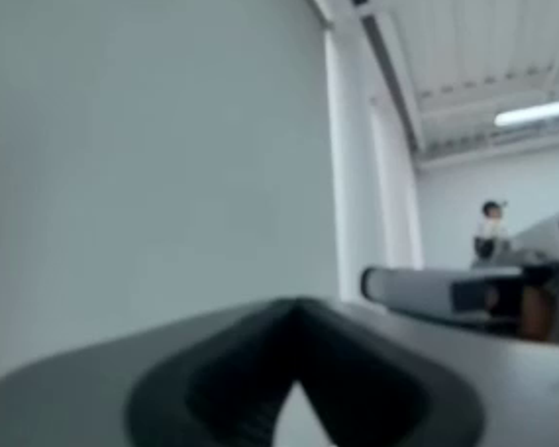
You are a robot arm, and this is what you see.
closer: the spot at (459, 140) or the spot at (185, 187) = the spot at (185, 187)
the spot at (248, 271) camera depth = 0.76 m
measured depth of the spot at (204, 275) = 0.63 m
